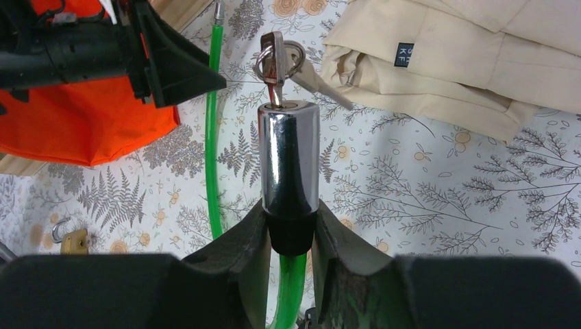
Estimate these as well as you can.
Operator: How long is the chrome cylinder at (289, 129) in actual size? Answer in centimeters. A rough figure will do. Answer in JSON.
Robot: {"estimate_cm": 5}
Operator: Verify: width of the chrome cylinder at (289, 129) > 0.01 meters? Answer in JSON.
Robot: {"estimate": true}
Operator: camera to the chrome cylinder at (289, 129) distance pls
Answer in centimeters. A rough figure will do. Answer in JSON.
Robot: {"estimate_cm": 10}
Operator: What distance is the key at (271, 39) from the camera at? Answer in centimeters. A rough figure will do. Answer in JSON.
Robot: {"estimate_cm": 11}
